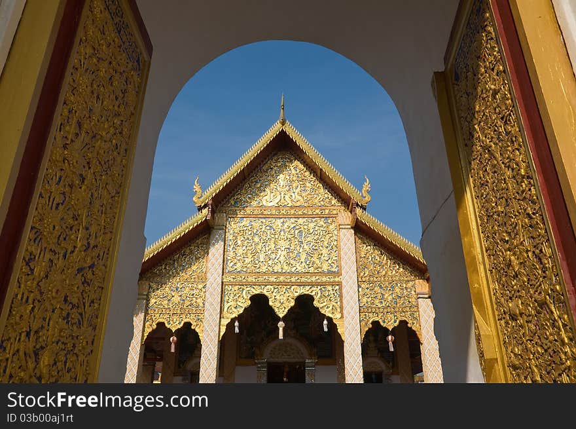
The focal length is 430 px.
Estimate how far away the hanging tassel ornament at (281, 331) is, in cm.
623.8
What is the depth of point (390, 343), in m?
6.297
